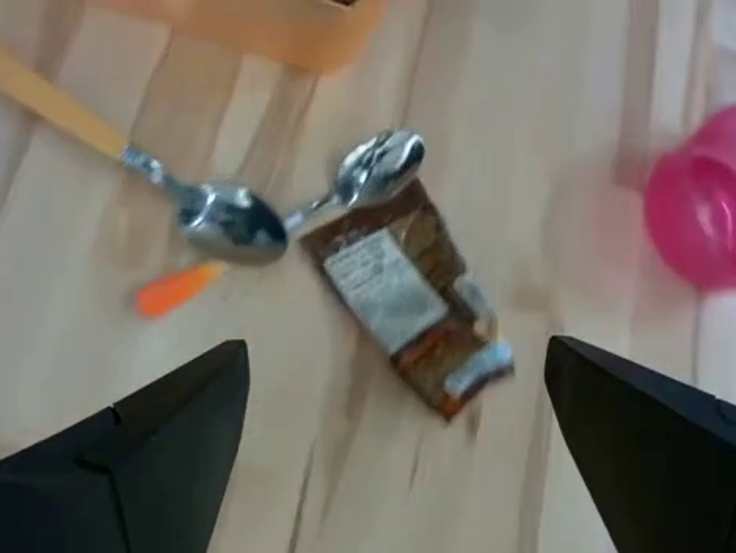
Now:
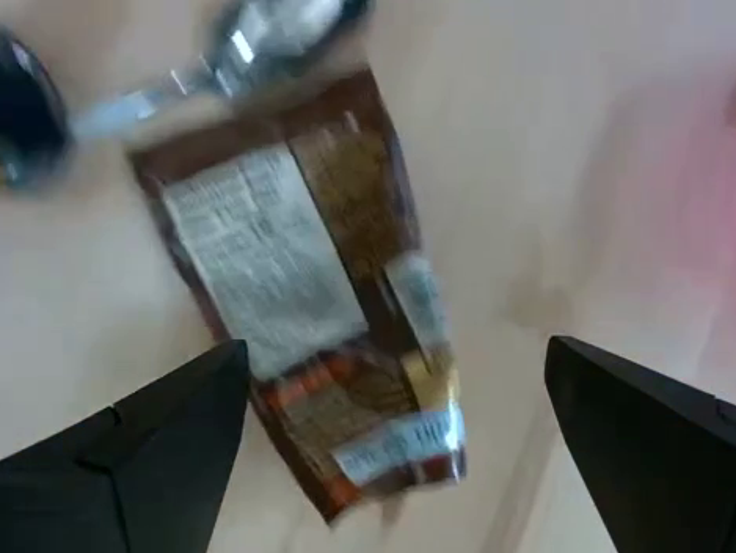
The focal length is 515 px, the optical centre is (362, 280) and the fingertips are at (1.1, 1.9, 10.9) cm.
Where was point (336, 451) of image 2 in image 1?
[443, 380]
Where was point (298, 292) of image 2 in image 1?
[404, 302]
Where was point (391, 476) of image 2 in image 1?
[477, 383]
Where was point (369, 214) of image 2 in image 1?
[436, 255]
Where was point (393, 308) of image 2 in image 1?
[458, 301]
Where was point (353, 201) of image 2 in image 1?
[426, 249]
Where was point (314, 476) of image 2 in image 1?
[433, 398]
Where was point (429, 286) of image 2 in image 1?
[476, 285]
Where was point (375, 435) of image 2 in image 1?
[464, 365]
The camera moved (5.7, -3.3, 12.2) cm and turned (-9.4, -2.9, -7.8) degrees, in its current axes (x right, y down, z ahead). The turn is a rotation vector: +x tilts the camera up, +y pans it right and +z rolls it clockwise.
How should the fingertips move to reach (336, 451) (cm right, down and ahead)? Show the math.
In image 1: (443, 380)
Lens distortion: small
Corrected for the turn = (443, 380) rotated by (9.4, 2.9, 7.8) degrees = (460, 307)
Parallax in y = 307 − 451 = -144 px
Pixels from centre = 307 − 280 = 27 px
Depth = (focal length × move down − pixels from centre × move ahead) / parallax = (515 × (-3.3) − 27 × 12.2) / (-144) = (-1699.5 − 329.4) / (-144) = -2028.9 / (-144) = 14.1 cm
Right of the camera = (x − centre x) × depth / focal length = (336 − 362) × 14.1 / 515 = -0.7 cm
Down from the camera = (y − centre y) × depth / focal length = (451 − 280) × 14.1 / 515 = 4.7 cm
From the fingertips = (right, down, depth) − fingertips = (-0.7, 4.7, 14.1) − (1.1, 1.9, 10.9) = (-1.8, 2.8, 3.2) cm
Would the fingertips close on that exact spot? no
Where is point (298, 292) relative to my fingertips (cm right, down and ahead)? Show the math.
In image 1: (404, 302)
Lens distortion: small
Corrected for the turn = (404, 302) rotated by (9.4, 2.9, 7.8) degrees = (433, 225)
Parallax in x = 433 − 298 = 135 px
Pixels from centre = 433 − 362 = 71 px
Depth = (focal length × move right − pixels from centre × move ahead) / parallax = (515 × 5.7 − 71 × 12.2) / 135 = (2935.5 − 866.2) / 135 = 2069.3 / 135 = 15.3 cm
Right of the camera = (x − centre x) × depth / focal length = (298 − 362) × 15.3 / 515 = -1.9 cm
Down from the camera = (y − centre y) × depth / focal length = (292 − 280) × 15.3 / 515 = 0.4 cm
From the fingertips = (right, down, depth) − fingertips = (-1.9, 0.4, 15.3) − (1.1, 1.9, 10.9) = (-3.0, -1.5, 4.4) cm
Would the fingertips close on that exact spot? no
